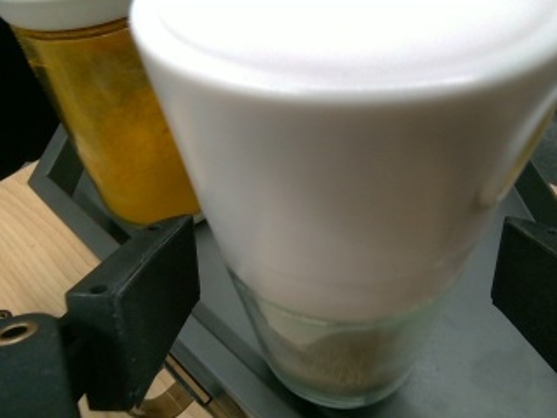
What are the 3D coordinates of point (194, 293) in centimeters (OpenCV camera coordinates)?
(-2.1, 2.1, 9.8)

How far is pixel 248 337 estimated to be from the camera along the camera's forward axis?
165 mm

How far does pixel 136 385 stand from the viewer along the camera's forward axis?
0.073 metres

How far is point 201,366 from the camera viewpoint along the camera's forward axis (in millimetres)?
140

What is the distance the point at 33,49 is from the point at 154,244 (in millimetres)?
98

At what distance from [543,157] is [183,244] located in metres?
1.536

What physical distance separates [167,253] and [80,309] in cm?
2.1

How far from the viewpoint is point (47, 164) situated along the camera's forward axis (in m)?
0.219

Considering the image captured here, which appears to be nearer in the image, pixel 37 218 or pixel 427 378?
pixel 427 378

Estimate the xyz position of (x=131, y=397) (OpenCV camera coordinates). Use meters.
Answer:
(-0.027, 0.035, 0.072)

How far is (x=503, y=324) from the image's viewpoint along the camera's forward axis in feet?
0.504

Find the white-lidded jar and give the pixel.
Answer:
(354,157)

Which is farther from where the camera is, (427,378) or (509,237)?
(427,378)

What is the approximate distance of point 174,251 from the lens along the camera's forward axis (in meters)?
0.087

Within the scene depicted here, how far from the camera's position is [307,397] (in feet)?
0.428

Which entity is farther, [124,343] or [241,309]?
[241,309]

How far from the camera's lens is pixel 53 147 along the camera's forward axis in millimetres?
229

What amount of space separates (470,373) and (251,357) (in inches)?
3.48

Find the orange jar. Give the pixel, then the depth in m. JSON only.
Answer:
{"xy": [120, 114], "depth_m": 0.149}
